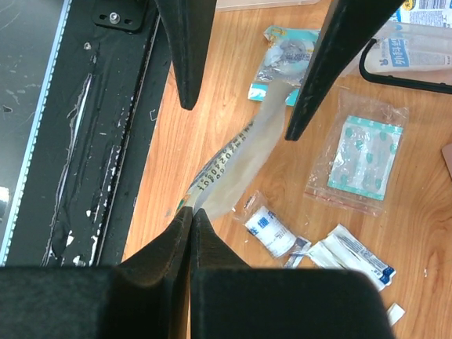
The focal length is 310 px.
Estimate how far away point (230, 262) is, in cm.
8.3
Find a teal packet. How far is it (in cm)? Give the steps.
Position in the image: (352, 169)
Opposite edges: (341, 206), (373, 99)
Size in pixels = √((373 - 341)² + (206 - 99)²) = 112 px
Real size ≈ 13.2 cm
Depth = focal length · real size / size in pixels = 310 · 13.2 / 112 = 36.5 cm
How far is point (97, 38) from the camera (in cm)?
40.2
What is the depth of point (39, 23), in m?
0.413
